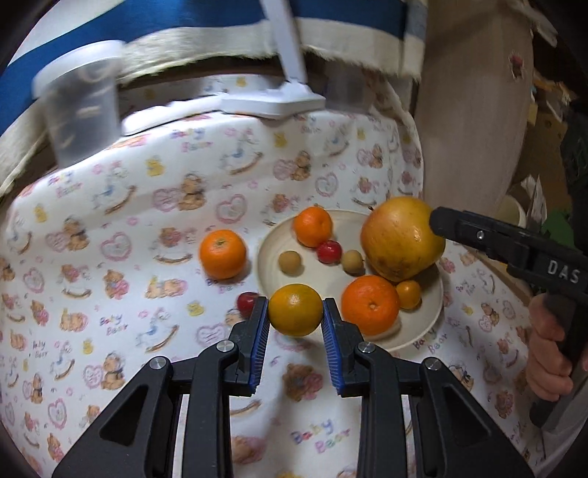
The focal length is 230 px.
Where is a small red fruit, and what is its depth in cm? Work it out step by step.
Location: (329, 253)
Endpoints: (317, 254), (342, 249)
Apparent span = √((342 - 317)² + (254 - 249)²) = 25 px
Actual span ≈ 2.7 cm
Depth = focal length × actual span / apparent span = 230 × 2.7 / 25 = 24.8 cm
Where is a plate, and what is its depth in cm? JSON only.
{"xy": [329, 281], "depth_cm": 22.5}
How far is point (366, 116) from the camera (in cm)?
28.3
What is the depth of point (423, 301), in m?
0.198
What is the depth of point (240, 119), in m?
0.195
